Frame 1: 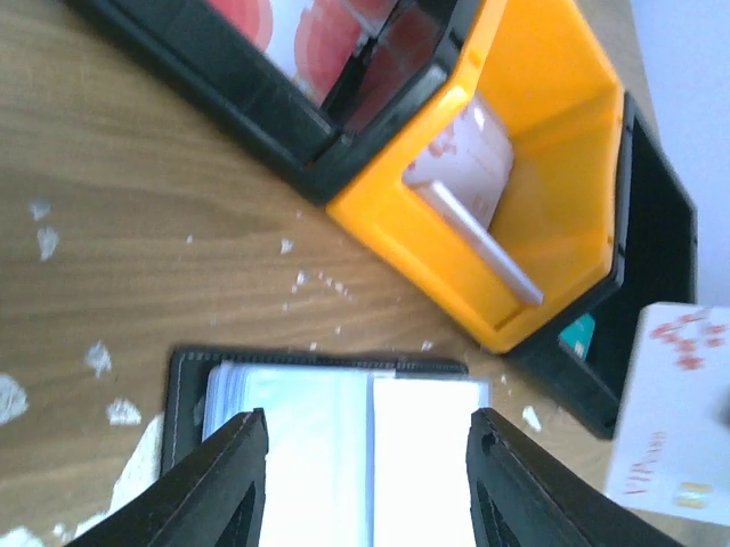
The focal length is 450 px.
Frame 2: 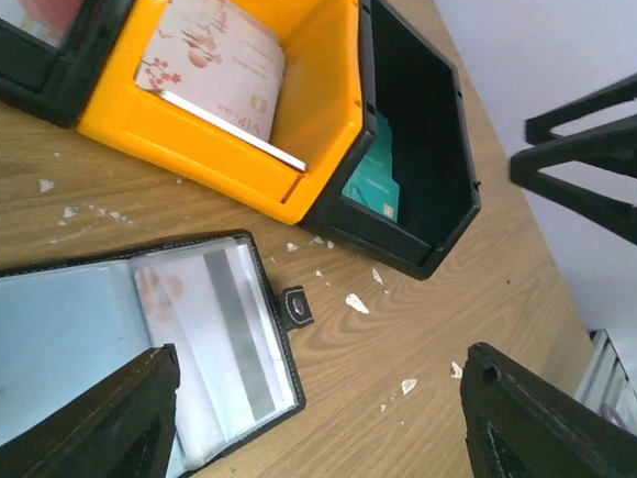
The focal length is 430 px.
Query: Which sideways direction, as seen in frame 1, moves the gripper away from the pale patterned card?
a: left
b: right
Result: a: left
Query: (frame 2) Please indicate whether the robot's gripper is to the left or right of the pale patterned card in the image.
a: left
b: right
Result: b: right
